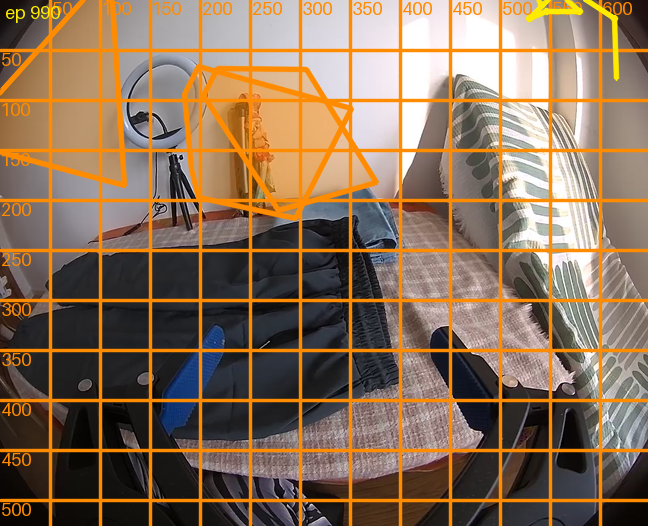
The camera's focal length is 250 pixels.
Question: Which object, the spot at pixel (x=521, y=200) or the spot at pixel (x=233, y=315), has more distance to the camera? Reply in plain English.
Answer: Checking the spot at pixel (x=521, y=200) against the spot at pixel (x=233, y=315), the farther from the camera turns out to be the spot at pixel (x=521, y=200).

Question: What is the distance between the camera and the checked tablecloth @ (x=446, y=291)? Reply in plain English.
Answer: The checked tablecloth @ (x=446, y=291) is at a depth of 0.382 m.

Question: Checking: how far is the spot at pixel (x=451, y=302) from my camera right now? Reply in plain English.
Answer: The distance from the camera to the spot at pixel (x=451, y=302) is 0.356 m.

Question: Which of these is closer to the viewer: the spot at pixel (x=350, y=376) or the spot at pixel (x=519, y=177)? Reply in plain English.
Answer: Looking at the spot at pixel (x=350, y=376) and the spot at pixel (x=519, y=177), the camera sits closer to the spot at pixel (x=350, y=376).

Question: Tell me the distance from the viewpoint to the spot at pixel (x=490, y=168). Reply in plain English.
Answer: From the viewpoint of this photo, the spot at pixel (x=490, y=168) is 0.450 m away.

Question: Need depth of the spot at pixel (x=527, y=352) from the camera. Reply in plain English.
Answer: The camera is separated from the spot at pixel (x=527, y=352) by 0.257 m.

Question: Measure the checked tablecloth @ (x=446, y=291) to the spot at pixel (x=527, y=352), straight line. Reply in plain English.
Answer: Measured in 3D, the distance from the checked tablecloth @ (x=446, y=291) to the spot at pixel (x=527, y=352) is 0.176 m.

